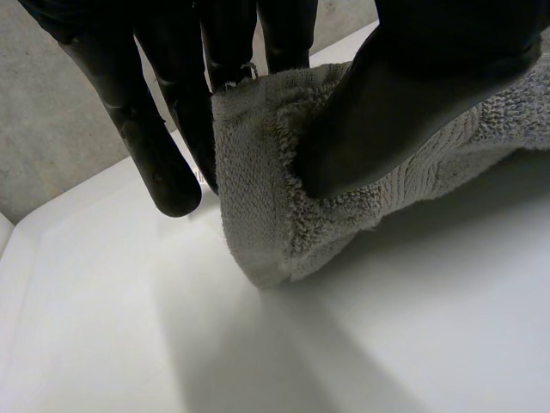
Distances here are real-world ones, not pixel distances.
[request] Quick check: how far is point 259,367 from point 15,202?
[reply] ~63 centimeters
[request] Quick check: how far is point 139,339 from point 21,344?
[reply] ~14 centimeters
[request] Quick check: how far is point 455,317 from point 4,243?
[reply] ~63 centimeters
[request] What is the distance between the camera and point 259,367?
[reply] ~20 centimeters
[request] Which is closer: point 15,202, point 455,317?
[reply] point 455,317
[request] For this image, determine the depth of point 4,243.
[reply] ~53 centimeters
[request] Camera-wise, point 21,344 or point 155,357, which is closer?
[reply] point 155,357
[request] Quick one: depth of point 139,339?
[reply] ~25 centimeters
